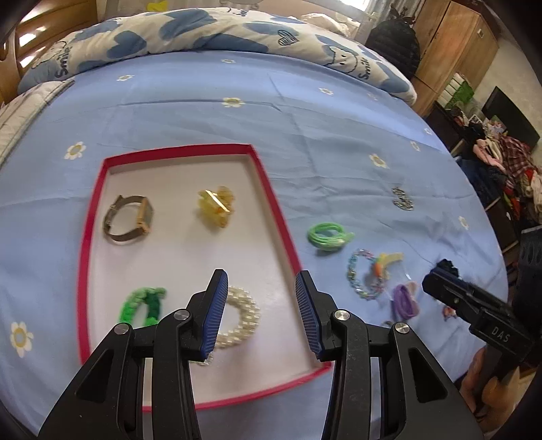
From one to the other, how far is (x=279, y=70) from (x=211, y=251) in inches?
25.00

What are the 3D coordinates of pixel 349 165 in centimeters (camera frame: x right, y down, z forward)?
(15.9, -10.5, 34.6)

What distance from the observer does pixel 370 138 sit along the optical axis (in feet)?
1.416

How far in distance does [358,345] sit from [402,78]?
4.420 feet

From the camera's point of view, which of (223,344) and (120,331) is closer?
(120,331)

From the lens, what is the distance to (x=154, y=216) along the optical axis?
0.705 ft

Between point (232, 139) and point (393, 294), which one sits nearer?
point (393, 294)

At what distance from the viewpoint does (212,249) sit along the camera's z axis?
0.694ft

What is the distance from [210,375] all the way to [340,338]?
13.6 cm

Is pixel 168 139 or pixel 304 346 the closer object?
pixel 304 346

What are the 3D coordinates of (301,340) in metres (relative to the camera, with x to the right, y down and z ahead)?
(0.038, 0.112, 0.175)

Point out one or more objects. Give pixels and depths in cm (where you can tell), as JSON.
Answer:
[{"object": "blue flowered sheet", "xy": [210, 112], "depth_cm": 34.1}, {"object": "heart-print quilt", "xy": [190, 30]}, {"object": "red tray", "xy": [90, 216], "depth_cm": 17.3}]

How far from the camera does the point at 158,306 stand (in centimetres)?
15.7

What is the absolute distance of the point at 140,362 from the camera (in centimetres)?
6.1

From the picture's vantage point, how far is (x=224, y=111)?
34.9 cm

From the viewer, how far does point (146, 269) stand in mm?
182

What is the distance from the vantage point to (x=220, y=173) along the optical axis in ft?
0.881

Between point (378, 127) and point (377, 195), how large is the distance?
316 millimetres
